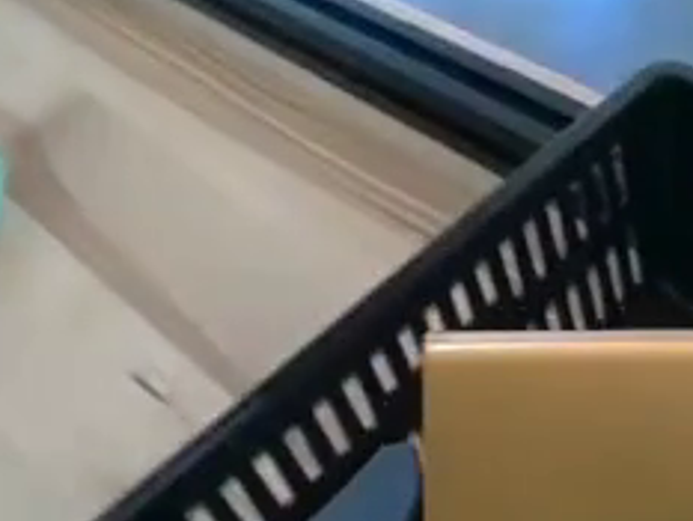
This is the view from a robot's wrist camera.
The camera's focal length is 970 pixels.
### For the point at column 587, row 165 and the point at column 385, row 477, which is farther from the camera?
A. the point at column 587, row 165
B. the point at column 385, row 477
A.

